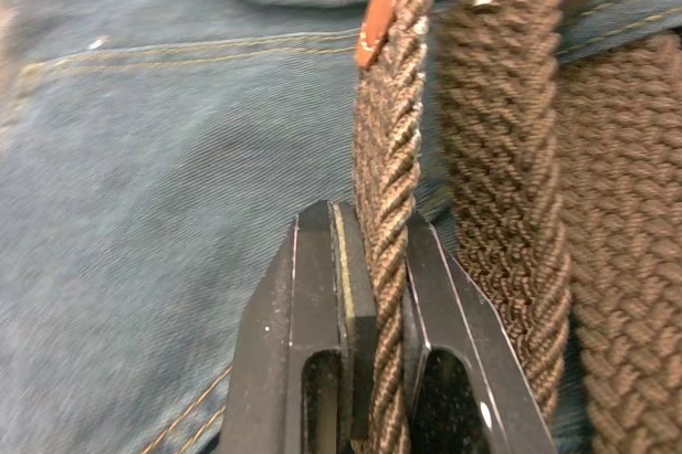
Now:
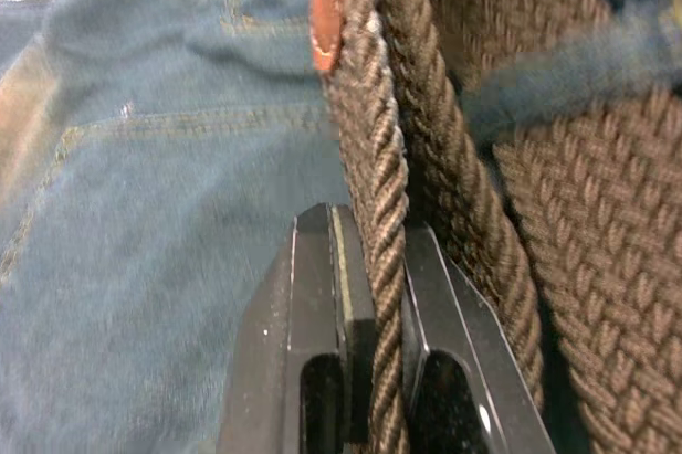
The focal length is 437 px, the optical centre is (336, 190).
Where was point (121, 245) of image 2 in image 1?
[111, 179]
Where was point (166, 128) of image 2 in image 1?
[150, 61]
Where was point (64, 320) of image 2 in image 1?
[54, 257]
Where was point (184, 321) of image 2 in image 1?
[194, 246]
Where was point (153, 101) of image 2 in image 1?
[131, 34]
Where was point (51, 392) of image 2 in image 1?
[50, 326]
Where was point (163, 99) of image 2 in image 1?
[142, 32]
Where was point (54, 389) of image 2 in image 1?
[53, 323]
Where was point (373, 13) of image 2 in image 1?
moved
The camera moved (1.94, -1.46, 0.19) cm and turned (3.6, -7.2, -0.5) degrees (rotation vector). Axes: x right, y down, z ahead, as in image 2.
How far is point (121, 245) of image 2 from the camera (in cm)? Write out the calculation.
Match in image 1: (111, 179)
Lens distortion: small
Corrected for the turn = (111, 179) rotated by (-3.6, 7.2, 0.5) degrees = (177, 205)
Parallax in x = 177 - 121 = 56 px
Pixels from centre = 177 - 336 = -159 px
Depth = (focal length · move right - pixels from centre · move ahead) / parallax = (437 · 1.94 - (-159) · 0.19) / 56 = (847.78 - (-30.21)) / 56 = 877.99 / 56 = 15.7 cm
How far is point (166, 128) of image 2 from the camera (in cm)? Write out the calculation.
Match in image 1: (150, 61)
Lens distortion: small
Corrected for the turn = (150, 61) rotated by (-3.6, 7.2, 0.5) degrees = (215, 94)
Parallax in x = 215 - 166 = 49 px
Pixels from centre = 215 - 336 = -121 px
Depth = (focal length · move right - pixels from centre · move ahead) / parallax = (437 · 1.94 - (-121) · 0.19) / 49 = (847.78 - (-22.99)) / 49 = 870.77 / 49 = 17.8 cm
